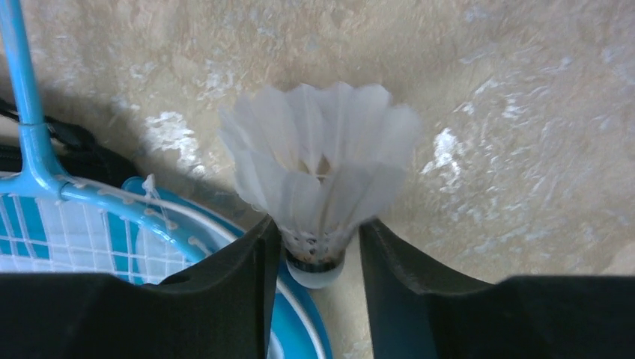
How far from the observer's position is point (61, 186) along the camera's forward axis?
0.130 m

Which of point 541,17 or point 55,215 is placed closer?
point 541,17

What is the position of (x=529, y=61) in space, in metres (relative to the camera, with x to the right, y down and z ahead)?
(0.080, -0.048, 0.124)

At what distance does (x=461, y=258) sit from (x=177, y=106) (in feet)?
0.485

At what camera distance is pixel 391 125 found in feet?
0.440

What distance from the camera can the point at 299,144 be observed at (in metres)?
0.139

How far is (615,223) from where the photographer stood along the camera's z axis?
0.467 ft

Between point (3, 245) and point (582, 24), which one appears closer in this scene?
point (582, 24)

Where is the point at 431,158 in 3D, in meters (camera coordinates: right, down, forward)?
(0.047, -0.012, 0.140)

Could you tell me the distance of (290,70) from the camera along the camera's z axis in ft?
0.435

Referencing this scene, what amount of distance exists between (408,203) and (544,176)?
0.058 meters

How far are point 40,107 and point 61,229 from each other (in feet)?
0.187

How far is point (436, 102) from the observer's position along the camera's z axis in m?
0.132

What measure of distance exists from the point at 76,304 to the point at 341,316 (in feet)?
0.503

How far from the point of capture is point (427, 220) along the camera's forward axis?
5.89 inches

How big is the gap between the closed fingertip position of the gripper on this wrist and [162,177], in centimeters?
7.7

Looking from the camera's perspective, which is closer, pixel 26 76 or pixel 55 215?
pixel 26 76

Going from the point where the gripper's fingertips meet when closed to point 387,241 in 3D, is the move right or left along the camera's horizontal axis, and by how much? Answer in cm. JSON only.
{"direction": "right", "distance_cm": 2.2}

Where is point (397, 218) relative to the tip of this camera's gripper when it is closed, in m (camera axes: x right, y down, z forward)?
(0.036, 0.001, 0.001)

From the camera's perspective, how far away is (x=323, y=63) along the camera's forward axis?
0.131 m

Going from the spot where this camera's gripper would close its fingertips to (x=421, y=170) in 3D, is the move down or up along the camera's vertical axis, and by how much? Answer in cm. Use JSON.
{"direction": "up", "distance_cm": 2.1}

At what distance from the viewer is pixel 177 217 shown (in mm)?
138

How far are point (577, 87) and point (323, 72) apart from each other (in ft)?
0.327

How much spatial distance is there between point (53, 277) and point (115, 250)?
135 mm

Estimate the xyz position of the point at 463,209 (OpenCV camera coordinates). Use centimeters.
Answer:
(6.3, 1.1, 14.7)
